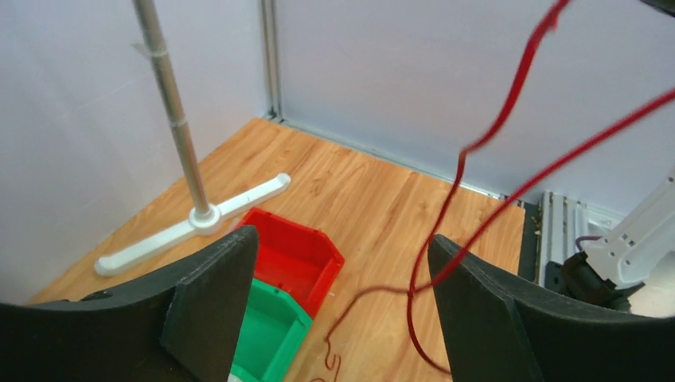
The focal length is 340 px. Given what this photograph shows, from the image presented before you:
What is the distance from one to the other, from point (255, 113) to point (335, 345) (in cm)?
64.4

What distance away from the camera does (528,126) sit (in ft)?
2.366

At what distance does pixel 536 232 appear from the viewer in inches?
28.33

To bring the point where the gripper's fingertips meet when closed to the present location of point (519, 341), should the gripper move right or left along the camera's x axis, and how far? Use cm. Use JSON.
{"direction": "right", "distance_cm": 3.7}

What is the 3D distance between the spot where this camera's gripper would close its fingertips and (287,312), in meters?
0.394

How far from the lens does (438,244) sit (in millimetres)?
132

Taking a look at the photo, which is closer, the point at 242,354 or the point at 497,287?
the point at 497,287

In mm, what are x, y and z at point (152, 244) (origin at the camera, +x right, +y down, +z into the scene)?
(-335, 88, 598)

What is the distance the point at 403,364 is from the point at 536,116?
54.8 centimetres

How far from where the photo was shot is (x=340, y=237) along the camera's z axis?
663 mm

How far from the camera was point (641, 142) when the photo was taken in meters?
0.646

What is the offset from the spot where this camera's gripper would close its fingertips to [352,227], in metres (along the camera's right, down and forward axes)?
(0.018, 0.046, 0.532)

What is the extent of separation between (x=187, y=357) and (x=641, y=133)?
82.8cm

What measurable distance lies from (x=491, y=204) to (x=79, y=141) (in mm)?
775

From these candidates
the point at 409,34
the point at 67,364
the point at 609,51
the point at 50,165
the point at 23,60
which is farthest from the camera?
the point at 409,34

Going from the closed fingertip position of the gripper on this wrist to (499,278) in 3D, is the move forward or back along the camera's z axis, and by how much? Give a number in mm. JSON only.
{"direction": "back", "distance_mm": 55}

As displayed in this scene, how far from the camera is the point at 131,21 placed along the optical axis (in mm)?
529

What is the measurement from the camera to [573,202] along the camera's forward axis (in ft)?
2.534

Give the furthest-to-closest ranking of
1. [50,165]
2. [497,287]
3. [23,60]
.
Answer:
[50,165] > [23,60] > [497,287]

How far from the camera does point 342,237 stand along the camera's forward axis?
663 millimetres

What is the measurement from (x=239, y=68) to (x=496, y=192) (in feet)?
2.260

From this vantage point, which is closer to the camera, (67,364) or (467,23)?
(67,364)

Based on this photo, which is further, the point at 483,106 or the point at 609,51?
the point at 483,106

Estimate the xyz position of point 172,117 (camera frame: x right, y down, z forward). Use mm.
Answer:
(-225, -101, 448)

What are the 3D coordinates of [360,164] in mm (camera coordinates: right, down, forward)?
(39, -72, 820)

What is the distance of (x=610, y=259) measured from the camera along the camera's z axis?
17.39 inches

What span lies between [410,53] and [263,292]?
22.15 inches
